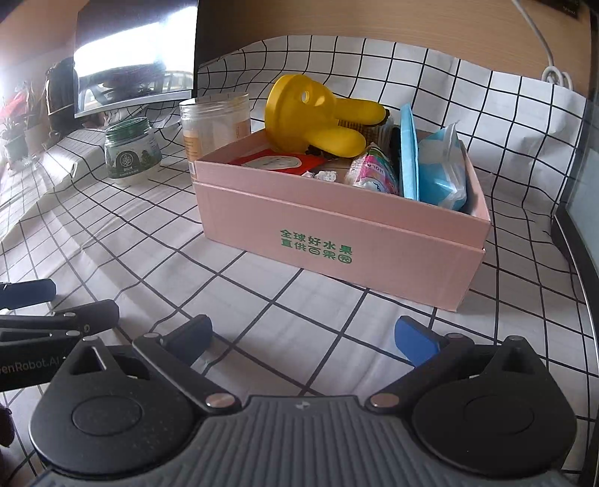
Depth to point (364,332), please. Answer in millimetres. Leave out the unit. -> 160
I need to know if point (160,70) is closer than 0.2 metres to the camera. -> No.
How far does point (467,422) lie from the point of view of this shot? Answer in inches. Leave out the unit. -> 1.9
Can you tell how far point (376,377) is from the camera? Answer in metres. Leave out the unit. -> 0.138
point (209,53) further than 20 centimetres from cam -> Yes.
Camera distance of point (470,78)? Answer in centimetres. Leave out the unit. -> 25.5
